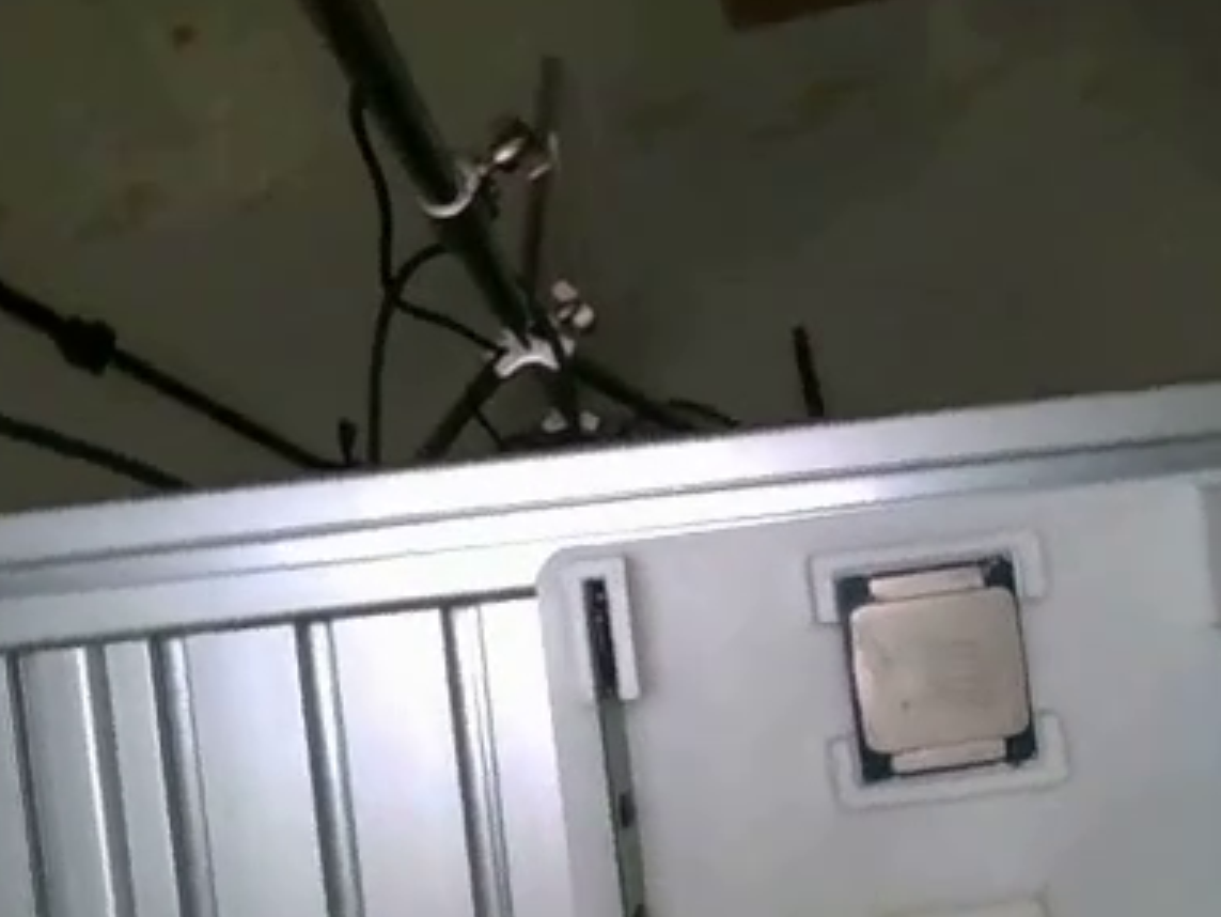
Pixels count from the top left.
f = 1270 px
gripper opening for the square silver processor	4 cm
